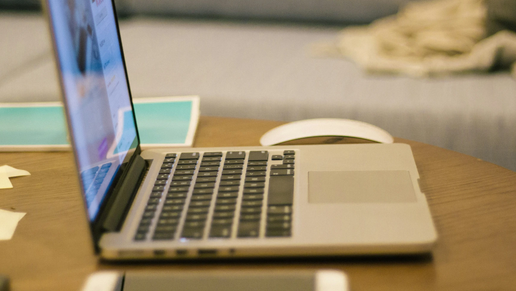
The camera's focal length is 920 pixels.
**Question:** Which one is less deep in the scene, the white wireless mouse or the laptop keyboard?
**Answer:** the laptop keyboard

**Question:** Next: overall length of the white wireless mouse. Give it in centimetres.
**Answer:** approx. 10.1 cm

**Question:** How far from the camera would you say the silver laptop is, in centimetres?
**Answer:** approx. 65.8 cm

